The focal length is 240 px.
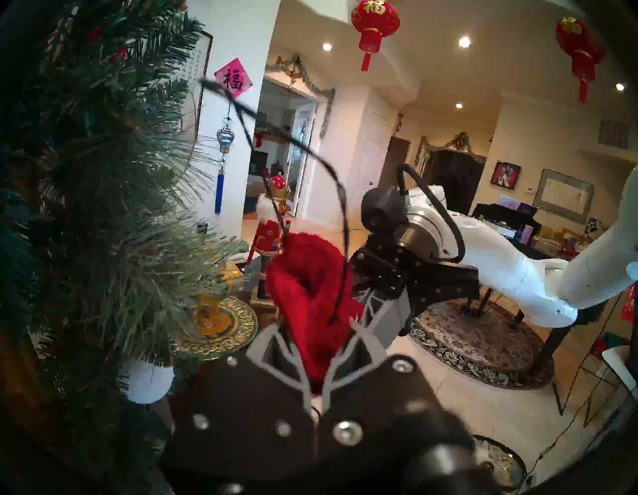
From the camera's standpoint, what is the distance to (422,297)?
0.196 meters

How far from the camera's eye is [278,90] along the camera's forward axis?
3498 mm

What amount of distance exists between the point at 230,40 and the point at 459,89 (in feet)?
10.822

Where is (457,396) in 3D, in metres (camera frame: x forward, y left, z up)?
(1.322, -0.846, -0.899)

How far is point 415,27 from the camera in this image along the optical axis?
203.7 cm

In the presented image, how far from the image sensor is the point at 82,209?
0.127 metres

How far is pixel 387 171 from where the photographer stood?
4.705 m

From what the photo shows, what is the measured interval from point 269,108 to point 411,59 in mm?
2152

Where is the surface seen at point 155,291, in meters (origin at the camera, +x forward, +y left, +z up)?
(0.170, 0.122, -0.032)

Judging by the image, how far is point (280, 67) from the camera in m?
3.005

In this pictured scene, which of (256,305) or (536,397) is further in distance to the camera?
(536,397)

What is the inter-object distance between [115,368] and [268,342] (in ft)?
0.728

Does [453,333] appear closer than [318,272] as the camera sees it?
No

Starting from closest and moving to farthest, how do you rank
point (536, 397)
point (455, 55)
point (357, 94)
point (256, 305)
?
point (256, 305), point (536, 397), point (455, 55), point (357, 94)

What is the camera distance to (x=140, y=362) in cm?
24.2

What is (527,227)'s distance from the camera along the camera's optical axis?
191.9 centimetres

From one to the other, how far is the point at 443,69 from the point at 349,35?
1.458 metres

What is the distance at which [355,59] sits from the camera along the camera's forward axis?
264.9 cm

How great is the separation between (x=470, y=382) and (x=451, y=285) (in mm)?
1774

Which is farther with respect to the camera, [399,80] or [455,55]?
[399,80]

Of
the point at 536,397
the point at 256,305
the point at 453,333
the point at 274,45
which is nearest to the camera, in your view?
the point at 256,305

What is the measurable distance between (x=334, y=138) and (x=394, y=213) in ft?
12.835

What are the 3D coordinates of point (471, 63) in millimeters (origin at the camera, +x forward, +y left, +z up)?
(2357, -1790, 2172)
